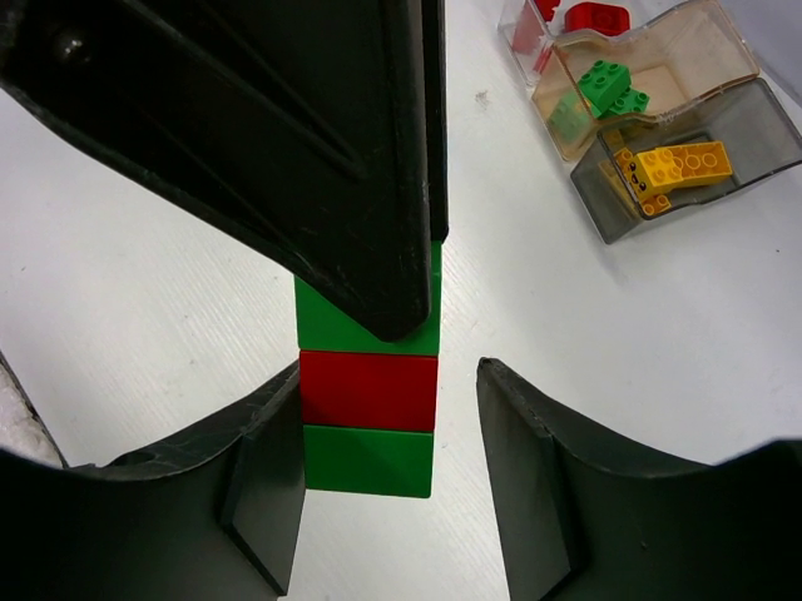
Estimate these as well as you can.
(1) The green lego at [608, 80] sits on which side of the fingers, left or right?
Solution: right
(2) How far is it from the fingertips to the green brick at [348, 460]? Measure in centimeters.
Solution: 3.4
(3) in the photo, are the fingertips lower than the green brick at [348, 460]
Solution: no
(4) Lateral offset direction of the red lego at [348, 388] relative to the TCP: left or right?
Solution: left
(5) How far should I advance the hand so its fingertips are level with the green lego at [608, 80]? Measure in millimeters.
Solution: 332
